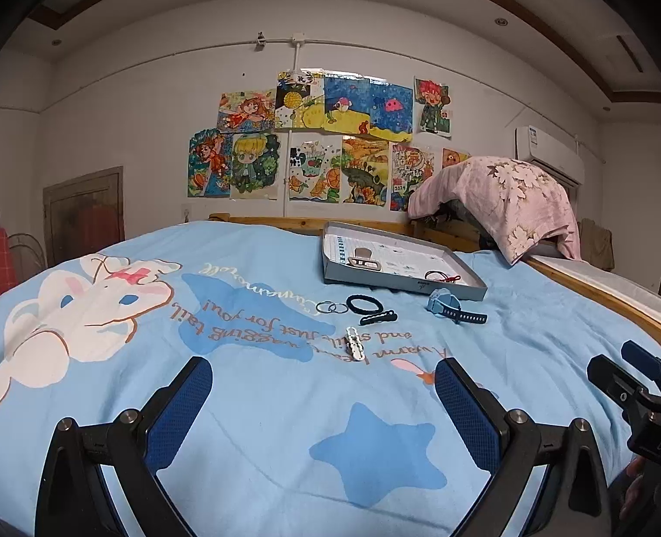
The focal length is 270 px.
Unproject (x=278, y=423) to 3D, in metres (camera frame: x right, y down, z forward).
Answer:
(-0.038, 0.114, 0.171)

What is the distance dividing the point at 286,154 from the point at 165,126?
2.435ft

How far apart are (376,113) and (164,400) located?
1533 mm

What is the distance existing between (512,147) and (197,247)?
6.392ft

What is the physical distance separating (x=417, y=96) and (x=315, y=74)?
58.4 cm

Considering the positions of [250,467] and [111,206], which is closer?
[250,467]

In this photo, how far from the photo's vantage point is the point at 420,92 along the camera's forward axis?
4.124 ft

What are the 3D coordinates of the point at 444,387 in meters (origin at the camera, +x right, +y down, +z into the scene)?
(0.047, 0.048, 0.095)

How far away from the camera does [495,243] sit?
77.3cm

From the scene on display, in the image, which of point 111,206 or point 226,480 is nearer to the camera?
point 226,480

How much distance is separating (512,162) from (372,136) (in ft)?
2.53

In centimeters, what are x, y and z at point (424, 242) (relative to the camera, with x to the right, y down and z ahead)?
(26.1, -7.5, 71.2)

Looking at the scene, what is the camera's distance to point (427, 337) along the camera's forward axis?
330 mm

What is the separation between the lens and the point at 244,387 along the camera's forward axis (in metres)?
0.20

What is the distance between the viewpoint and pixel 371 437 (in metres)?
0.17

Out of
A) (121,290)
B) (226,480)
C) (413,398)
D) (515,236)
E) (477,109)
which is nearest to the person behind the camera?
(226,480)

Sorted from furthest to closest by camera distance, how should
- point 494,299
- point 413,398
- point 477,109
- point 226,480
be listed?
point 477,109 > point 494,299 > point 413,398 > point 226,480

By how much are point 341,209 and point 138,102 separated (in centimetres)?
143.4

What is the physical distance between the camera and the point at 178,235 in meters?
0.50

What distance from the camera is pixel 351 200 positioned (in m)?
1.39

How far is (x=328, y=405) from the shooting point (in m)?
0.20

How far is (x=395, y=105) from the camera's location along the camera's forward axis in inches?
50.01

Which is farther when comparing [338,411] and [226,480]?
[338,411]
